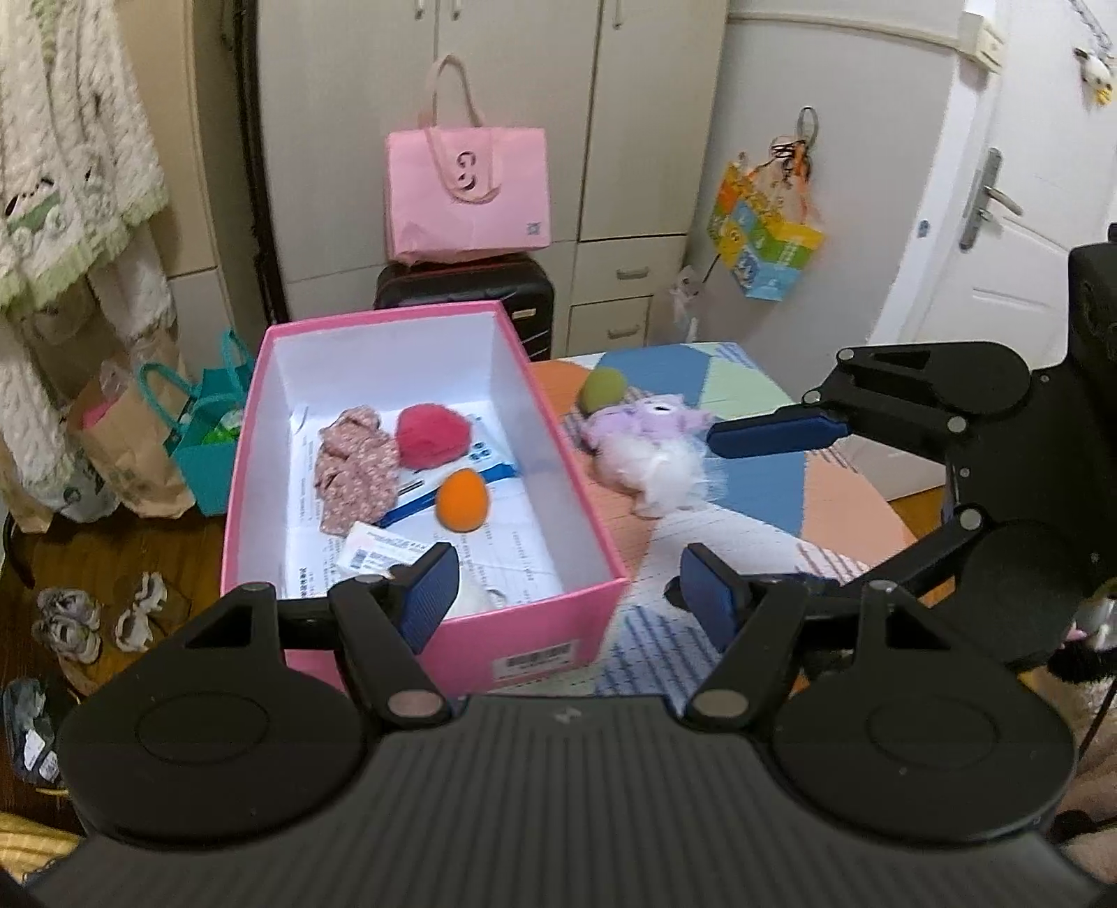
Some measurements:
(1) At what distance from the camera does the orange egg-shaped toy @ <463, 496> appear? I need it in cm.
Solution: Somewhere near 36.0 cm.
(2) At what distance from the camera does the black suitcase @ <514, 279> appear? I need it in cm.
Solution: Somewhere near 98.8 cm.
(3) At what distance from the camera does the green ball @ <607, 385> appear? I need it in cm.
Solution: Somewhere near 49.4 cm.
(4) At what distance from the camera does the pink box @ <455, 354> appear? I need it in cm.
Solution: Somewhere near 45.0 cm.
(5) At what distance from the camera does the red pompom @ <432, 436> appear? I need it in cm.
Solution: Somewhere near 38.0 cm.
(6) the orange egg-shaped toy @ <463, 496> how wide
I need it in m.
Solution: Best guess: 0.038 m.
